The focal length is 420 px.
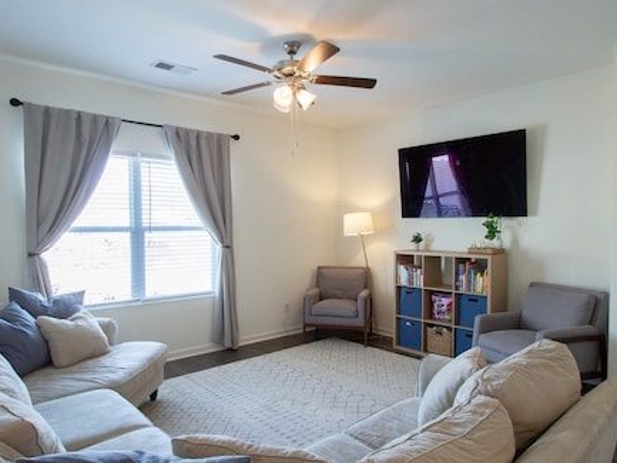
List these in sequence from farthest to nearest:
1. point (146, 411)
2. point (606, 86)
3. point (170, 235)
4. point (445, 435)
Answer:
point (170, 235) → point (606, 86) → point (146, 411) → point (445, 435)

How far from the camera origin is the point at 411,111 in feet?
16.4

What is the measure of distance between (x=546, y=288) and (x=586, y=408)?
2628 millimetres

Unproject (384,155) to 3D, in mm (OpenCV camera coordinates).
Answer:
(933, -927, 5305)

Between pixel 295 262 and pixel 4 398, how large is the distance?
4.14 metres

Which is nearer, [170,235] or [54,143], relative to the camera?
[54,143]

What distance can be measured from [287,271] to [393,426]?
3438 mm

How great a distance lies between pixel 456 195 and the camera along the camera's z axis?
4.53 metres

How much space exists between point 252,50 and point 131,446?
8.89 ft

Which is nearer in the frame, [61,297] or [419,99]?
[61,297]

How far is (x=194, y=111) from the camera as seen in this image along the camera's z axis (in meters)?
4.48

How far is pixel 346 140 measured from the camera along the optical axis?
575cm

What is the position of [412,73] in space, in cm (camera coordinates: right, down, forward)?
(91, -137, 377)

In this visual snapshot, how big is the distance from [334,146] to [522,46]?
2911 millimetres

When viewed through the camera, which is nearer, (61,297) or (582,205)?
(61,297)

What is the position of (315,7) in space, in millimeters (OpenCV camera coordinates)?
(41, -1335, 2588)

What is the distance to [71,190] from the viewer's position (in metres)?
3.60

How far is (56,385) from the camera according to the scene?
246 centimetres

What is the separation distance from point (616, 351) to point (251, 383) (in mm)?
2845

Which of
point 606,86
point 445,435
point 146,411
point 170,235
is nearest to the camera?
point 445,435

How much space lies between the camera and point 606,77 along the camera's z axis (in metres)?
3.65

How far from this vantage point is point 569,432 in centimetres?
129

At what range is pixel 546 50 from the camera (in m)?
3.30
